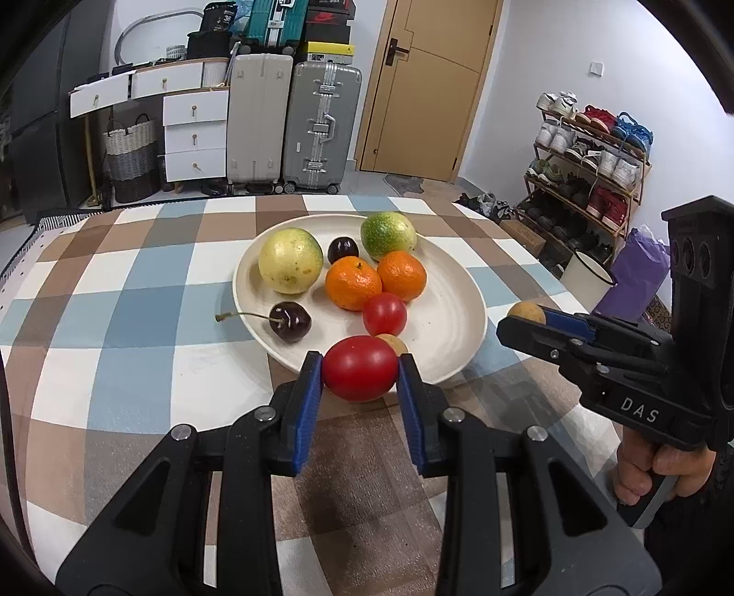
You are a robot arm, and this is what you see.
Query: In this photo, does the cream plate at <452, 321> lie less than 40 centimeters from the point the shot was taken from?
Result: yes
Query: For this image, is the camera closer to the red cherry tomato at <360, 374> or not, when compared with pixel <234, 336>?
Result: yes
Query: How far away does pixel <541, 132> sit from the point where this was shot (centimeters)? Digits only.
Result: 131.3
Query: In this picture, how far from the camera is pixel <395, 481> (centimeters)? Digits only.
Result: 14.5
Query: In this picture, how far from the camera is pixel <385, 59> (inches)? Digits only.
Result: 62.9
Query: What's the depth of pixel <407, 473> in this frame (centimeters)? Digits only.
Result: 15.0
